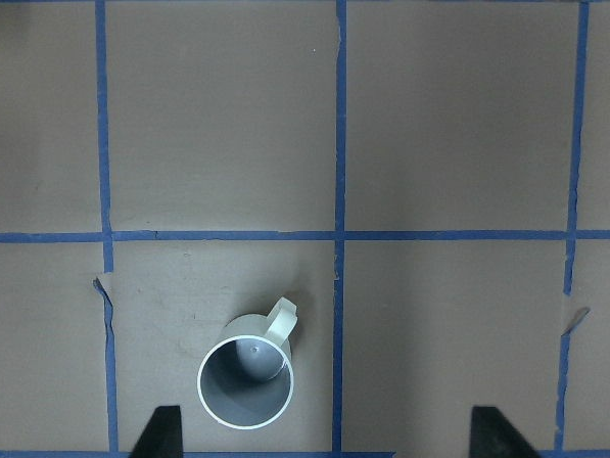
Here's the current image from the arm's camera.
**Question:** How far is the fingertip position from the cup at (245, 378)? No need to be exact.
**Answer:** 352mm

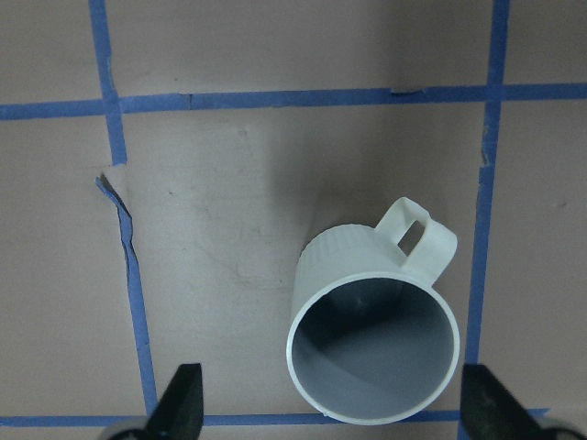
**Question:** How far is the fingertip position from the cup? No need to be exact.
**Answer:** 95mm

